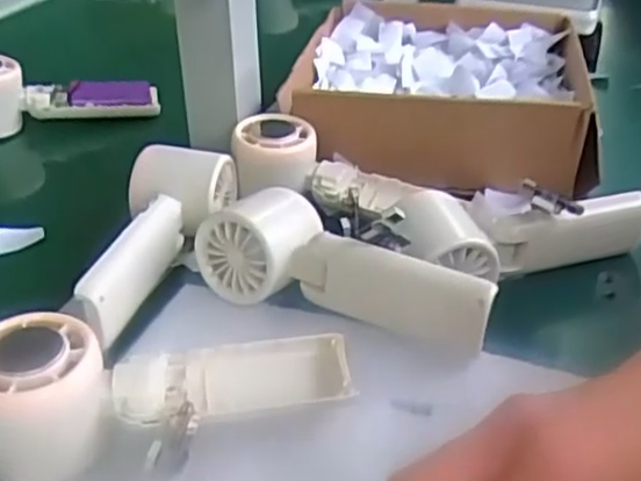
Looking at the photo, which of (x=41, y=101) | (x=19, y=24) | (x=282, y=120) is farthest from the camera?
(x=19, y=24)

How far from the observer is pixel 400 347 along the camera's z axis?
397mm

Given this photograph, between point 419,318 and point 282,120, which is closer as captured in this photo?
point 419,318

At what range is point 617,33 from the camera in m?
1.062

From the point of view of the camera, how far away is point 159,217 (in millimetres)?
445

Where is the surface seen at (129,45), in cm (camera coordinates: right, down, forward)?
(-25.7, -26.2, 104.5)

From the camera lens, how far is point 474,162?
538 mm

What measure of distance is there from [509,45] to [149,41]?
574 millimetres

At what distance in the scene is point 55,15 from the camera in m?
0.962

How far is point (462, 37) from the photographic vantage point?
65.3cm

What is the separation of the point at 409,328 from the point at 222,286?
0.109m

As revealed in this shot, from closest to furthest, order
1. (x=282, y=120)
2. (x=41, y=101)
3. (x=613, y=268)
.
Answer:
(x=613, y=268) < (x=282, y=120) < (x=41, y=101)

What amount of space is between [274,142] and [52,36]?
597mm

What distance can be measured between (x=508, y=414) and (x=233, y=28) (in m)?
0.340

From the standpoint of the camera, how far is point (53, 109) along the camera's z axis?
635 millimetres

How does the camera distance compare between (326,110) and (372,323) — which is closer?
(372,323)

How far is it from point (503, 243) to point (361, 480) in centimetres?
16.2

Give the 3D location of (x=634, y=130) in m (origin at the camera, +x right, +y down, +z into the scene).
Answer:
(0.272, -0.095, 0.663)

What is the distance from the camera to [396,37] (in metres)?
0.676

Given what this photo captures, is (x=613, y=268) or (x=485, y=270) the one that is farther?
(x=613, y=268)

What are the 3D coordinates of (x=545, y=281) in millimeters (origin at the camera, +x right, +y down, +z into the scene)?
(134, 25, 460)

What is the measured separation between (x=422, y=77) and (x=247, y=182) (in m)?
0.192

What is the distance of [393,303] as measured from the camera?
39.5 cm
